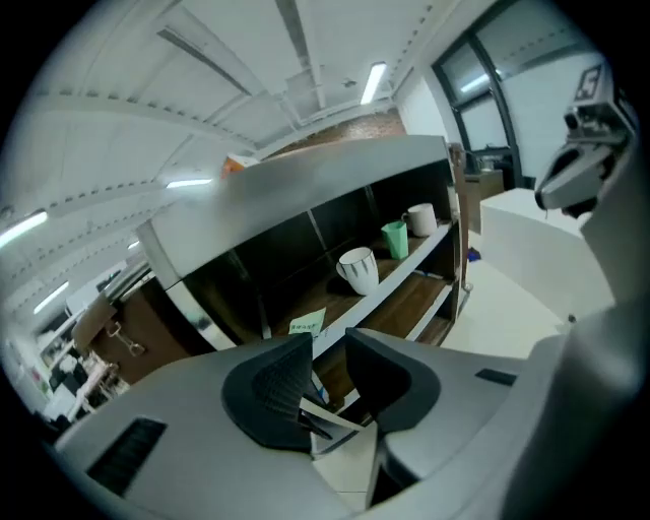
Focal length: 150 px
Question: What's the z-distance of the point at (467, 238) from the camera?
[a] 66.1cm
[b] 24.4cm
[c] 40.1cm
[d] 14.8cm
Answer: a

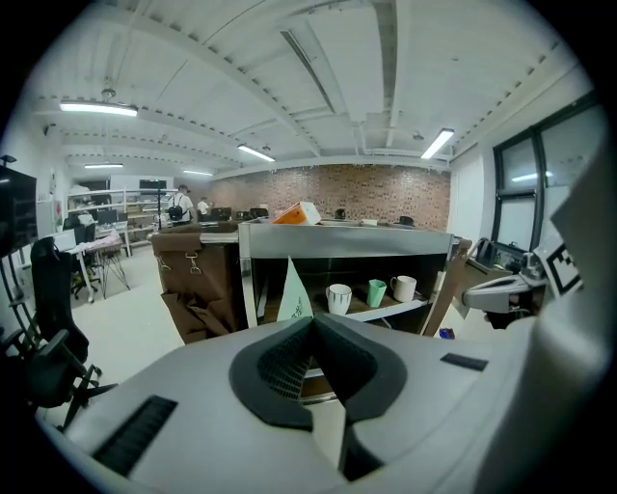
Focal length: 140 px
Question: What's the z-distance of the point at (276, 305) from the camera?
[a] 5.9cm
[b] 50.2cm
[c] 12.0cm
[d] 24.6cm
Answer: b

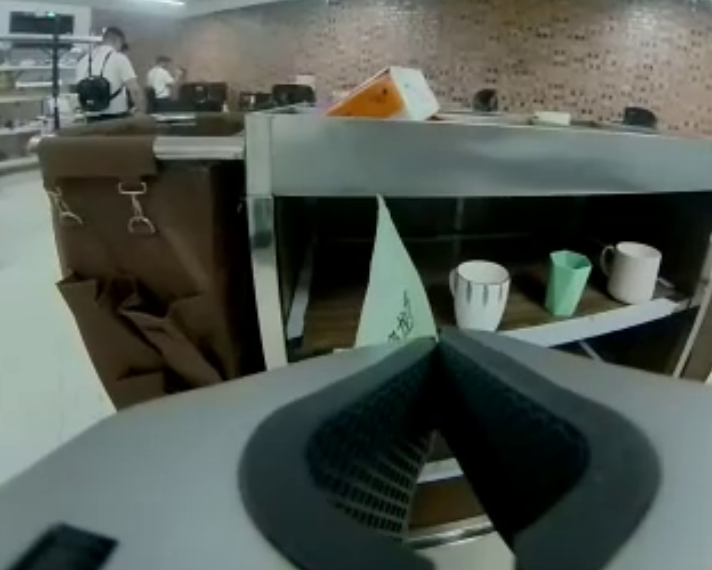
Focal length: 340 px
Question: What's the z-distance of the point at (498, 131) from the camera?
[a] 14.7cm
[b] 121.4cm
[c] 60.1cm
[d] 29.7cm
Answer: d

